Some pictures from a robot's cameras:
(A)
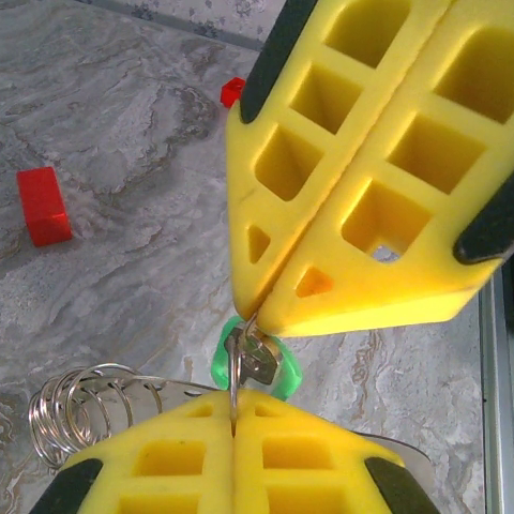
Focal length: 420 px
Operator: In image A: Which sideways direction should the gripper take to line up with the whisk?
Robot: left
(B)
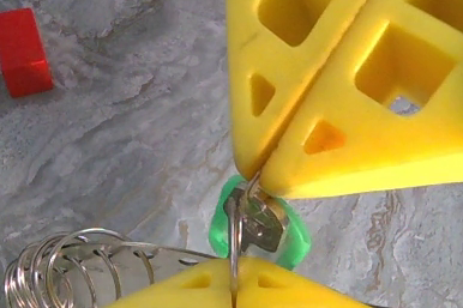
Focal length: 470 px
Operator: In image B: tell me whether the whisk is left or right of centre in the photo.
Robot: left
